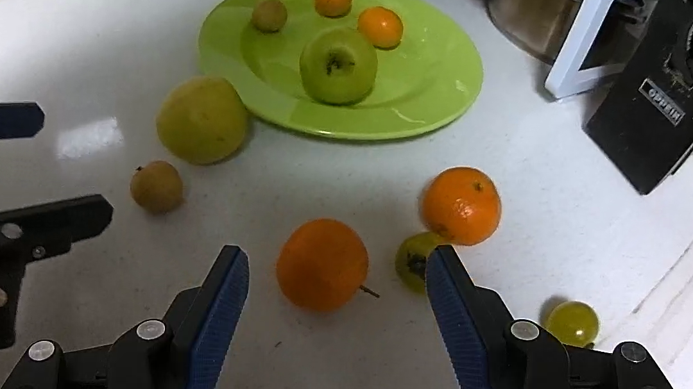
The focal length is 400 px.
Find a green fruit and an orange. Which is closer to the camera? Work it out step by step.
Green fruit: at (337, 59), depth ≈ 23.6 cm
Orange: at (323, 262), depth ≈ 15.4 cm
Comparison: 15.4 < 23.6
Closer: orange
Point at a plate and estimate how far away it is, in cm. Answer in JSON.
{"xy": [429, 80], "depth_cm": 29.1}
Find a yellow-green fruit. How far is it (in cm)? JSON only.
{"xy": [201, 120], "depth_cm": 19.4}
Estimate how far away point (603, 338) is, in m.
0.17
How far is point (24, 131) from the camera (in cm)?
15.4
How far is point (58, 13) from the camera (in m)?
0.33
